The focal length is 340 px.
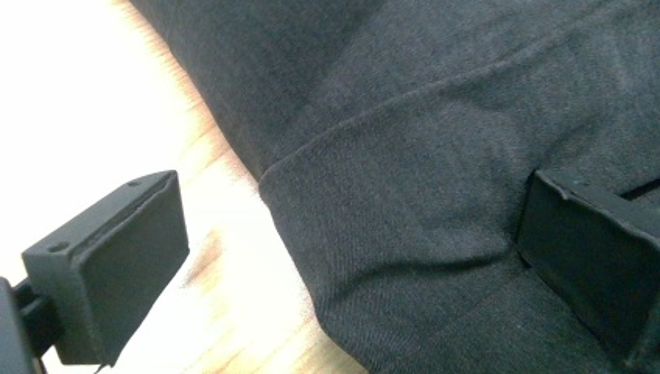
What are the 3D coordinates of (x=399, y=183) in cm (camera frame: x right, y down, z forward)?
(1.8, -0.1, 8.9)

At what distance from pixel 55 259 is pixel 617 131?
14.0 cm

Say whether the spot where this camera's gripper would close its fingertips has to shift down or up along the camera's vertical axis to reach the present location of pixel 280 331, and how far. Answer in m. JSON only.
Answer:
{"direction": "down", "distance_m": 0.047}

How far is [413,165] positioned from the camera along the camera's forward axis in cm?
9.0

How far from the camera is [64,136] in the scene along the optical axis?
135 millimetres

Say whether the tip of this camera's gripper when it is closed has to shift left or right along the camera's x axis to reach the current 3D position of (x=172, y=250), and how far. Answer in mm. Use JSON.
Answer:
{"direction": "left", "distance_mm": 51}

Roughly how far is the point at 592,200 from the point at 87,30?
204 millimetres

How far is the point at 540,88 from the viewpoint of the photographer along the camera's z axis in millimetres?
95

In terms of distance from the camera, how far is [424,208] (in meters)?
0.089

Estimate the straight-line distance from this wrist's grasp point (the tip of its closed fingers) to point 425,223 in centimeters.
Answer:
2.9

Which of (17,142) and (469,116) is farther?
(17,142)

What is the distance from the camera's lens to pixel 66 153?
0.133 metres

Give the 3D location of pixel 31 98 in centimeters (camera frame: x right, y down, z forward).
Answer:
(-12.6, -3.7, 14.1)

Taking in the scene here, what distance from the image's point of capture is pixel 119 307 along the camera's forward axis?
0.227 ft

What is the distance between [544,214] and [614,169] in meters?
0.034

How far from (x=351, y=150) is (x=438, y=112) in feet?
0.085

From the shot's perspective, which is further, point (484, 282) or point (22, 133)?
point (22, 133)

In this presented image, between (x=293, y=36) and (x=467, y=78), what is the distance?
0.050 meters

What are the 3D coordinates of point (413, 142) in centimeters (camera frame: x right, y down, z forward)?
(2.2, -1.2, 9.0)

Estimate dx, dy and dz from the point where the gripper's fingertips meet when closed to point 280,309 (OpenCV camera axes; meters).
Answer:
(-0.027, 0.040, 0.005)

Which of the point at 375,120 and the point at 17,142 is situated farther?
the point at 17,142

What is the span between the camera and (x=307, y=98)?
9.5 cm

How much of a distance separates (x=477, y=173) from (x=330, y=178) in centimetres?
3.9

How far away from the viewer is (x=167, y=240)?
0.085 metres

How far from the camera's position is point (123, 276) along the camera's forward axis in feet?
0.230
